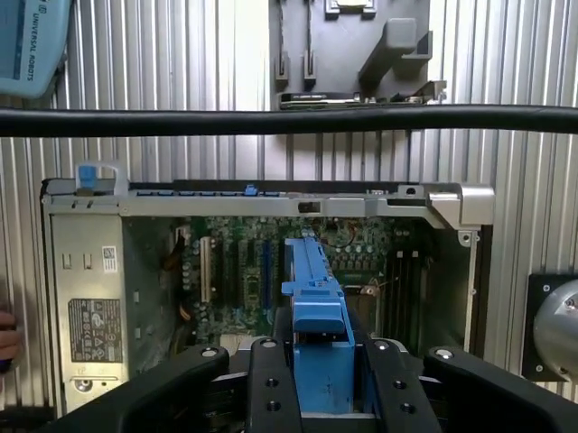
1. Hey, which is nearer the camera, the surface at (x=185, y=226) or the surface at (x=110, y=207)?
The surface at (x=110, y=207).
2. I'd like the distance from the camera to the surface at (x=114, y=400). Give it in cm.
8.0cm.
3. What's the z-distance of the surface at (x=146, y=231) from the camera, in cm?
38.1cm.
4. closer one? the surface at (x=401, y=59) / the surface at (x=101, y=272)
The surface at (x=101, y=272).
